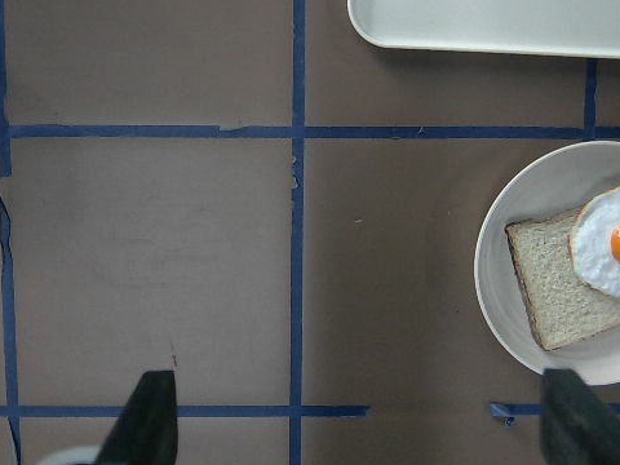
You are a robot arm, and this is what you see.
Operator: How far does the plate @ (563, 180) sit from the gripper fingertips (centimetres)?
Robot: 38.6 centimetres
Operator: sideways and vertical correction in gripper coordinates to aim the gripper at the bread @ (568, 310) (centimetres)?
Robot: right by 19.8 centimetres; down by 9.4 centimetres
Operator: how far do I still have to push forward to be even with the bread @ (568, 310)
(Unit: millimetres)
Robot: 321 millimetres
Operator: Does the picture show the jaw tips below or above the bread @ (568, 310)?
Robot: below
